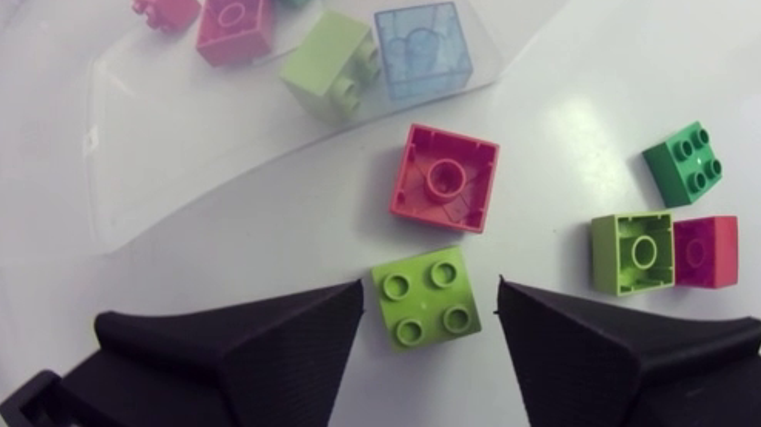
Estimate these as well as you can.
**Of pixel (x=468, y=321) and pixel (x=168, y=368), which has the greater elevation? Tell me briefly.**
Pixel (x=168, y=368) is higher.

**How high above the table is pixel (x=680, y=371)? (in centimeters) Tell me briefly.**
Its height is 9.8 cm.

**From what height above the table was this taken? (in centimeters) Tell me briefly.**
The camera is at 13.7 cm.

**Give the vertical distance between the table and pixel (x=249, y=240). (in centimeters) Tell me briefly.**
It's 0.0 cm up.

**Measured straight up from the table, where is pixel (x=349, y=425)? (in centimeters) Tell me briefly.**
It's 0.0 cm up.

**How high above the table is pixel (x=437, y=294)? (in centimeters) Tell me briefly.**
It's 1.9 cm up.

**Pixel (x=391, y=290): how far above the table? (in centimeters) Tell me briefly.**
Its height is 1.9 cm.

